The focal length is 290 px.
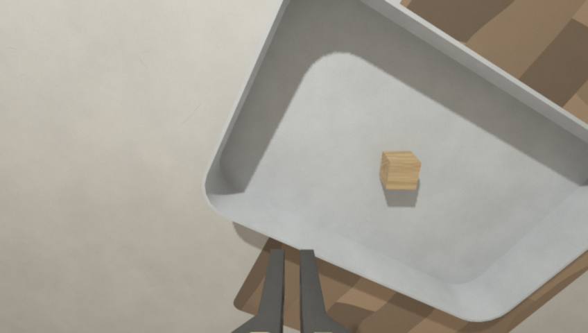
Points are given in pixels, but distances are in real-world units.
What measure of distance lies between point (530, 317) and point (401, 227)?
18.6 centimetres

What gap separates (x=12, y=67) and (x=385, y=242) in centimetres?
31.0

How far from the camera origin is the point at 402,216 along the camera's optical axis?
236 millimetres

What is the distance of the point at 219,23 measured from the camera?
182 mm

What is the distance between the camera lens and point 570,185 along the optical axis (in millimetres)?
220

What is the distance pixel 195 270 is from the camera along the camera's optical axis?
27.5 cm

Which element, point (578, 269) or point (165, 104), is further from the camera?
point (578, 269)

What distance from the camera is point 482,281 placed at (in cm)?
25.7

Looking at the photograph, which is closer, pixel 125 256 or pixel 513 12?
pixel 513 12

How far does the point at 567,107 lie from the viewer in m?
0.197

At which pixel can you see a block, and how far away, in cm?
(399, 170), 19.5 cm

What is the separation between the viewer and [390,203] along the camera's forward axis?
0.231m

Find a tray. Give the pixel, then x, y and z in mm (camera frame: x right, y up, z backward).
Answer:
(427, 105), at (92, 42, -197)

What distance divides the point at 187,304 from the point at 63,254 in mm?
126

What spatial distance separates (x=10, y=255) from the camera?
0.273m

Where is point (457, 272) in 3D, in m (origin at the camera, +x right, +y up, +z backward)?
(0.150, -0.097, -0.261)

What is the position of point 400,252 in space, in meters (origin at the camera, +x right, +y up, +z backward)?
(0.094, -0.077, -0.253)

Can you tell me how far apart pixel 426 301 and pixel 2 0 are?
362 millimetres

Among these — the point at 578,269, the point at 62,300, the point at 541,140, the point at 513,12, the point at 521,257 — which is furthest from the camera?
the point at 62,300
